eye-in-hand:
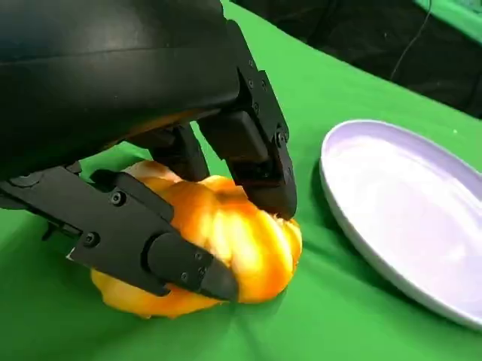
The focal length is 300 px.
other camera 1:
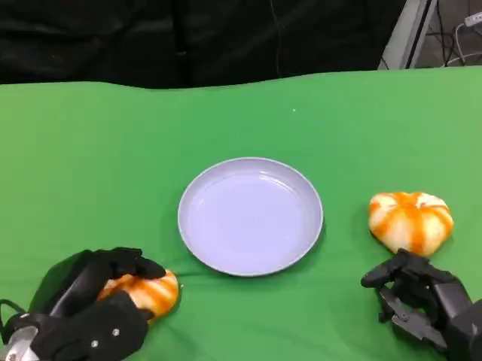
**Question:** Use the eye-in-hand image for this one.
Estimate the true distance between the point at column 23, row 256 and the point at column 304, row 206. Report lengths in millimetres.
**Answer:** 158mm.

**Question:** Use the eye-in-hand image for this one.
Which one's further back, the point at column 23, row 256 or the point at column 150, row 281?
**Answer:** The point at column 23, row 256.

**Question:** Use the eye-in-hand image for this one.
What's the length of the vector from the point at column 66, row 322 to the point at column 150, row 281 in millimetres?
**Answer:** 55mm.

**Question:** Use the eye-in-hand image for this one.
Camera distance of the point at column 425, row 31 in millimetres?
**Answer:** 761mm.

